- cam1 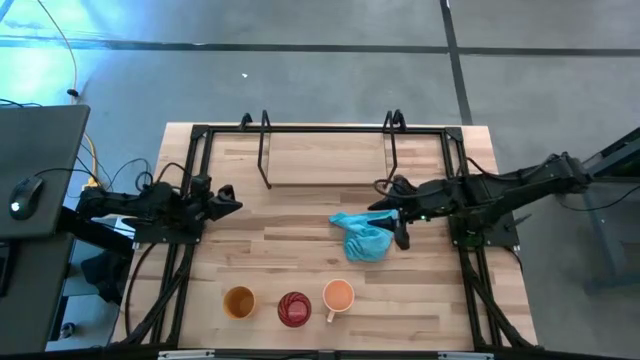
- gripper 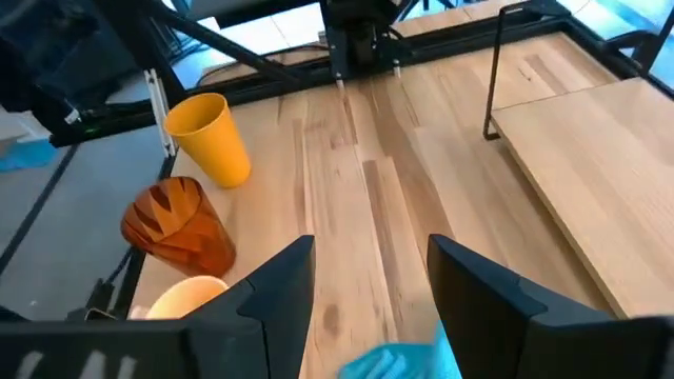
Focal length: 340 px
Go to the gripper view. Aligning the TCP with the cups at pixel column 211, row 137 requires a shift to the left.
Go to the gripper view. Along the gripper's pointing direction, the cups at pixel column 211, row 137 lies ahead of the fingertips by 341 mm.
